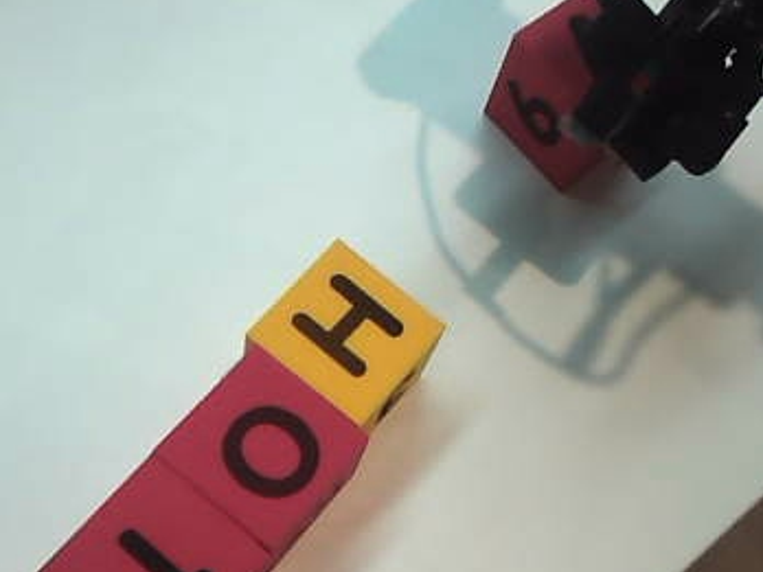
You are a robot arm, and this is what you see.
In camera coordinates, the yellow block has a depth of 34.1 centimeters.
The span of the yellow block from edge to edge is 5.2 centimeters.
